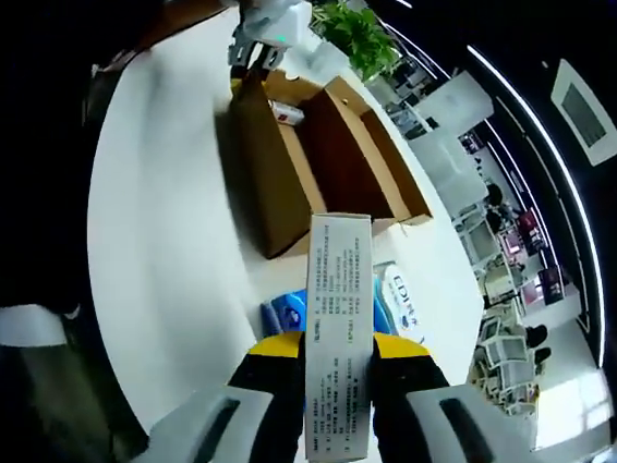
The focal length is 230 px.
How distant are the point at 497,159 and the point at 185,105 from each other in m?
5.560

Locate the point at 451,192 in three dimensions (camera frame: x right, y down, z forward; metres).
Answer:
(0.725, -0.203, 0.995)

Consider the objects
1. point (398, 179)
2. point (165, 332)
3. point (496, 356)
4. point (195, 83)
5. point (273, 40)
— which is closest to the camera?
point (165, 332)

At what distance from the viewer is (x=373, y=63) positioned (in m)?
0.641

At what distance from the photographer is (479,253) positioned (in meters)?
2.026

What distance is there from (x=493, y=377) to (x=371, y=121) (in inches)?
128.29

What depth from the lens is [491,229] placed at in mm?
1887

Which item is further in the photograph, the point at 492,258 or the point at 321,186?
the point at 492,258

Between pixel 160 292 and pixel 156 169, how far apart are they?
0.459 feet

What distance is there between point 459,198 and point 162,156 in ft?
3.937

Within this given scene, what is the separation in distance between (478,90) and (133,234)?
19.125 feet

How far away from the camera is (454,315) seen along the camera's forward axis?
52.2cm

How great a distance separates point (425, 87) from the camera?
13.339 feet

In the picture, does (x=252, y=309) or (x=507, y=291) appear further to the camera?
(x=507, y=291)

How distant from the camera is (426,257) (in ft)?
1.800

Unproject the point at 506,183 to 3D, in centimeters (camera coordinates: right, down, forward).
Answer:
(422.8, -105.6, 350.8)

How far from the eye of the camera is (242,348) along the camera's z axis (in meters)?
0.195

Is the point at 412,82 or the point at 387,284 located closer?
the point at 387,284

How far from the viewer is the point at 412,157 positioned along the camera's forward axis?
0.974 meters

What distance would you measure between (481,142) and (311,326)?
5647mm

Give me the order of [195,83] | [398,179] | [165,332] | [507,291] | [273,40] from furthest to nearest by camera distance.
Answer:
[507,291], [398,179], [195,83], [273,40], [165,332]

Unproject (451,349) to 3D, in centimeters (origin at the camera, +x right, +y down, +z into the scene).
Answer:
(35.4, 30.0, 44.0)

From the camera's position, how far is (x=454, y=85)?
3.616 m
